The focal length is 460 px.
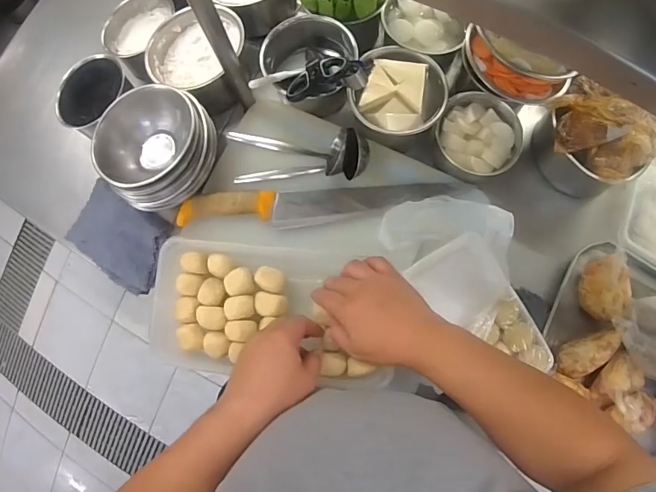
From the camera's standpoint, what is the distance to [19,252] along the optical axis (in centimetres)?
140.1

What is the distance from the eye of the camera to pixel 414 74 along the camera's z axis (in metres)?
0.570

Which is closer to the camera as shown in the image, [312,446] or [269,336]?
[312,446]

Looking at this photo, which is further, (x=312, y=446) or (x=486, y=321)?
(x=486, y=321)

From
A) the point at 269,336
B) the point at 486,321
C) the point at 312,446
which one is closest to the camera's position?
the point at 312,446

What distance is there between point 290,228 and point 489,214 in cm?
26.2

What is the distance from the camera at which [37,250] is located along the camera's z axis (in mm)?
1410

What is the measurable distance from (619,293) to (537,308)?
0.118 metres

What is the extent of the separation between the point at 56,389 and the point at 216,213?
1.211 m

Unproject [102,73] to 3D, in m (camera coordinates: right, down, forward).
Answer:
(-0.362, -0.269, 0.629)

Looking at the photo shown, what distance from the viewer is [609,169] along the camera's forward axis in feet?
1.652

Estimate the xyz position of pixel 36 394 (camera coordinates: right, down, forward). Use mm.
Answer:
(-1032, 531, 1317)

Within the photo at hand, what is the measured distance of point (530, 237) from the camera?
2.100 ft

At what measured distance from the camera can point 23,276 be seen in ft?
4.590

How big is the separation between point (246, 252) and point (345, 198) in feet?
0.492

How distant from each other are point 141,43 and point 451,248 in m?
0.576

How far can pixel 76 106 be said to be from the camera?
2.061 feet

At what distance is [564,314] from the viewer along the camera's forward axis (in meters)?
0.587

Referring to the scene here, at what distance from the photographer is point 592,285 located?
0.549m

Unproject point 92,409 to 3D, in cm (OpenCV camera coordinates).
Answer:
(-77.0, 53.7, 128.5)

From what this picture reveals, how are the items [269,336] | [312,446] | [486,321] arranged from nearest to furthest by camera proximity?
[312,446] → [269,336] → [486,321]

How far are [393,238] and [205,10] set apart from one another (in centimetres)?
35.2
